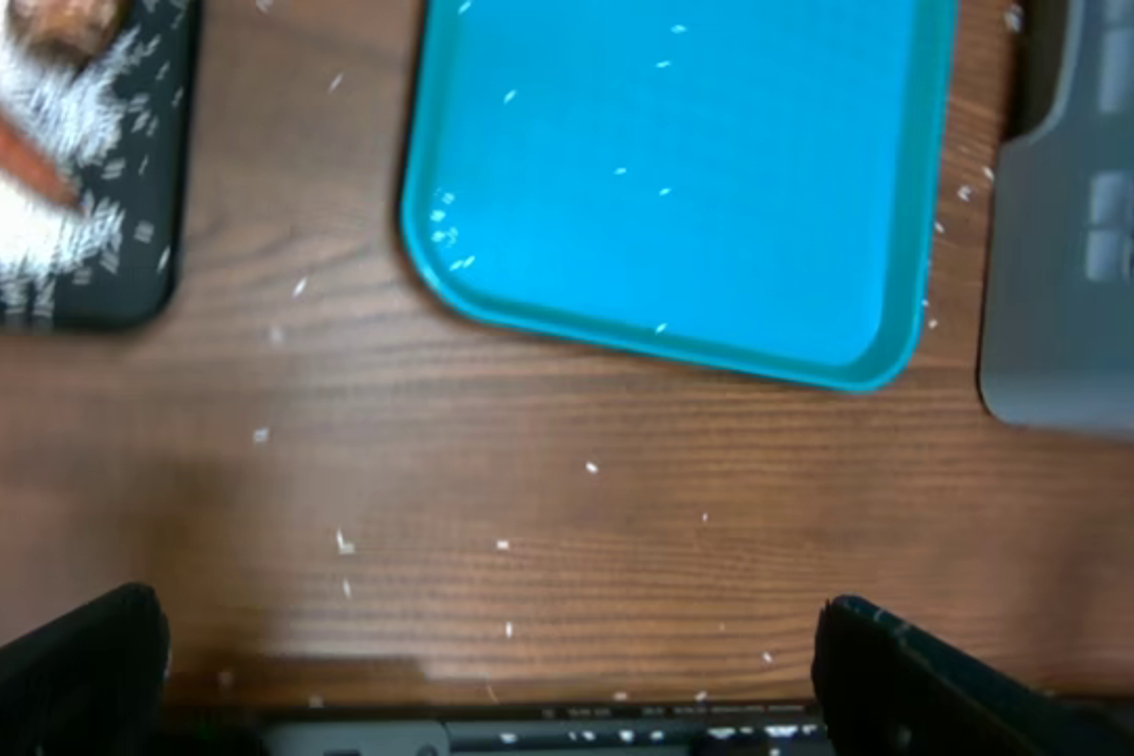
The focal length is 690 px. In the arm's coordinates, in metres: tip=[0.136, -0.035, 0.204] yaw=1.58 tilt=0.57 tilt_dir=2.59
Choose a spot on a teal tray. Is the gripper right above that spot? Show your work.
Teal tray: at (675, 148)
Going straight down, the gripper lands at: (332, 463)
Error right in the picture ≈ 0.171 m
Error up in the picture ≈ 0.159 m
Picture right, in the arm's axes = (cos(yaw), sin(yaw)) = (cos(1.58), sin(1.58)) = (-0.009, 1.000)
Picture up, in the arm's axes = (-sin(yaw), cos(yaw)) = (-1.000, -0.009)
Move = error right · picture right + error up · picture up = 0.171 · (-0.009, 1.000) + 0.159 · (-1.000, -0.009) = (-0.161, 0.170) m
Target = tip + move = (0.136, -0.035) + (-0.161, 0.170) = (-0.025, 0.135) m
Distance to move = √((-0.161)² + 0.170²) = 0.234 m
Lined up (within 0.02 m)? 0.234 ≥ 0.02, so no
